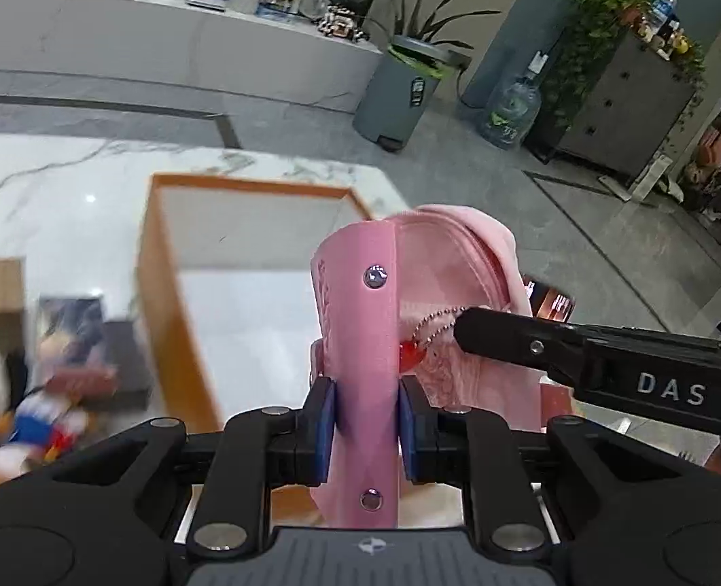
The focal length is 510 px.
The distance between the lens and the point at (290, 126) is 1.67m.
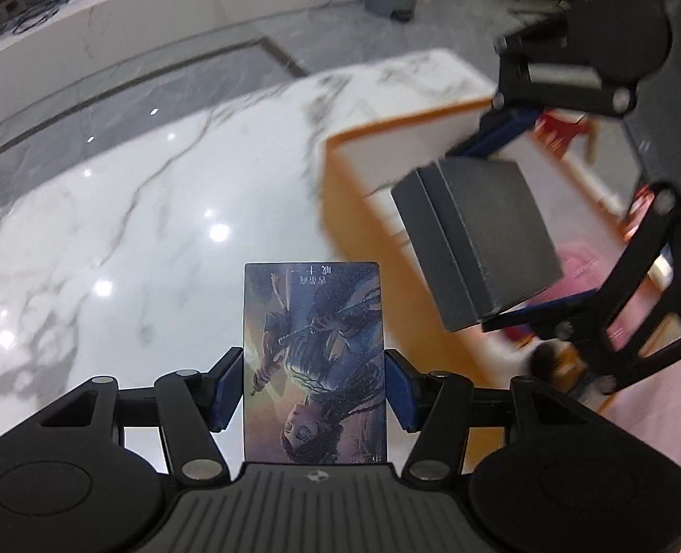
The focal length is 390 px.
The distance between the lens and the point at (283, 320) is 0.13m.
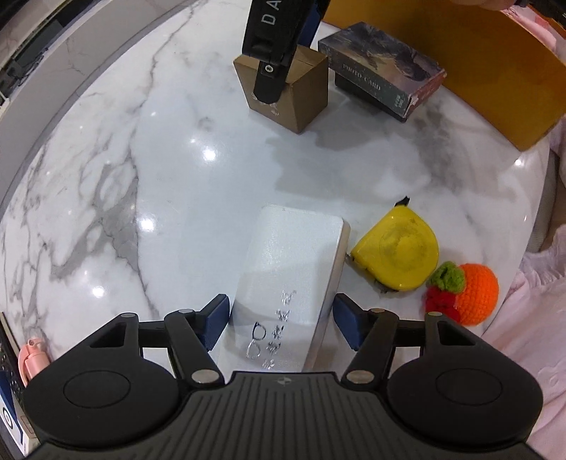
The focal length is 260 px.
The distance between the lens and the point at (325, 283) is 0.12m.
